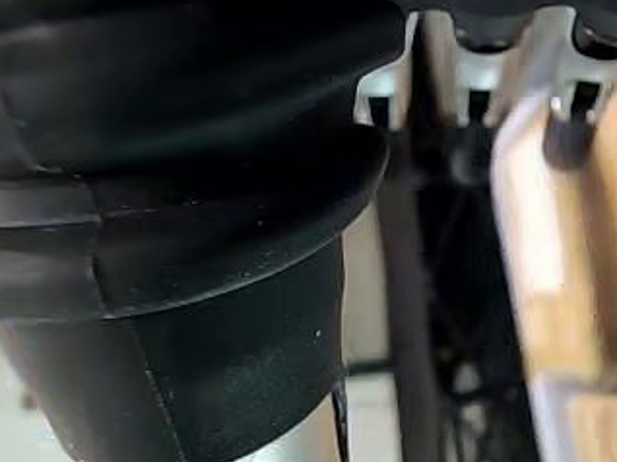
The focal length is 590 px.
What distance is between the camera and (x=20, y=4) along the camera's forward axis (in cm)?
5.2

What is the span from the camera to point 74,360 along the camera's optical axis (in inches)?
2.90

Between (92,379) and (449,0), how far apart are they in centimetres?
6.9

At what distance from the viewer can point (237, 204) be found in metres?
0.064

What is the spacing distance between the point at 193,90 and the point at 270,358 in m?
0.038

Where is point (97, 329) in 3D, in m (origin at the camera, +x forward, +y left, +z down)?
(0.071, 0.024, 0.011)

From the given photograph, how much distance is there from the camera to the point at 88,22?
54mm

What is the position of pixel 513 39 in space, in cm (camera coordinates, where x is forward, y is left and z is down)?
(11.5, -4.2, -3.9)

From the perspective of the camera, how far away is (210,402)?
0.257 ft

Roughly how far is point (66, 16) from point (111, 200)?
0.018 m

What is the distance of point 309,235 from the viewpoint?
0.068 m

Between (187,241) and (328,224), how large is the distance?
16 millimetres

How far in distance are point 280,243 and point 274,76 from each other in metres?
0.018

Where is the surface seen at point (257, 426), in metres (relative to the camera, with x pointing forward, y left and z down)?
(0.083, 0.007, 0.027)

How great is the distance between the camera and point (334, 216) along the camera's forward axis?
0.229 feet

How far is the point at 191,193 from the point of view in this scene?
0.209 ft

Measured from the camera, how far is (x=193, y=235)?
0.207ft
